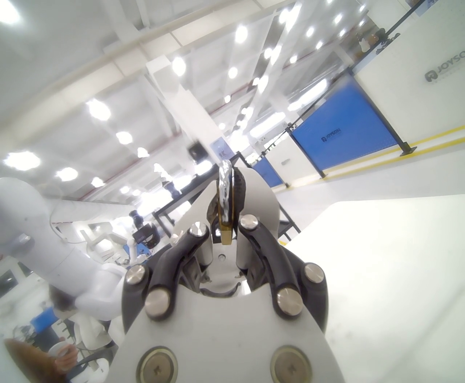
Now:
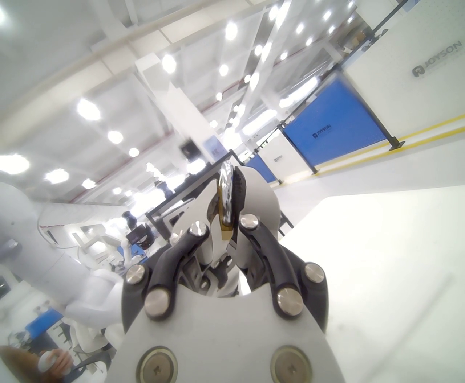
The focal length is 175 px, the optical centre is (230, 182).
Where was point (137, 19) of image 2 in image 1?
[149, 22]
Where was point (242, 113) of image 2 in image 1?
[250, 115]
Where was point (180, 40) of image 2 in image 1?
[190, 43]
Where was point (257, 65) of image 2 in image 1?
[266, 68]
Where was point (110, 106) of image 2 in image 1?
[121, 106]
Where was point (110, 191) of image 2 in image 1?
[118, 190]
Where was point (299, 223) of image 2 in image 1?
[306, 228]
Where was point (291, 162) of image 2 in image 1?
[298, 166]
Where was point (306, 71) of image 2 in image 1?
[315, 75]
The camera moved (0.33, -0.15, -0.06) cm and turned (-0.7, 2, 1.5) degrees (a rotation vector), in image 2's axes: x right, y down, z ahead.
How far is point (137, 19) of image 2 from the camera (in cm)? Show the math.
Same point in image 1: (149, 22)
Lens distortion: too large to triangulate
Depth by eye ≈ 311.9 cm
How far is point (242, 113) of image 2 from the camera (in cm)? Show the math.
Same point in image 1: (250, 115)
Lens distortion: small
With the camera's turn undone = (250, 115) rotated by (0.7, -2, -1.5) degrees = (242, 112)
Shift in y = 112 - 113 = -1 px, too small to triangulate
Depth by eye ≈ 641.1 cm
